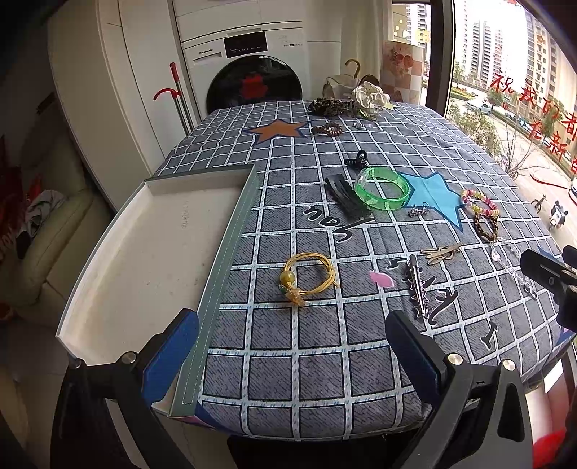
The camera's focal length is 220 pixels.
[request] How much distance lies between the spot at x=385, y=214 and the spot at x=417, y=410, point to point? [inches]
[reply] 8.3 inches
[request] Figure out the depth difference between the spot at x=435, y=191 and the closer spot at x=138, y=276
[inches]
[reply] 1.9 inches
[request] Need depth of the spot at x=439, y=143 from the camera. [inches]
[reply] 14.3 inches
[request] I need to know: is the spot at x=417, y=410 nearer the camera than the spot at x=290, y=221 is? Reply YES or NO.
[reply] YES
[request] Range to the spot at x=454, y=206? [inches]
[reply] 9.7 inches
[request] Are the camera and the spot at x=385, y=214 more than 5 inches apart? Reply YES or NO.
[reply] YES
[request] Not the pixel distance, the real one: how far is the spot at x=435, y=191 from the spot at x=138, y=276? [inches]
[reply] 16.2 inches
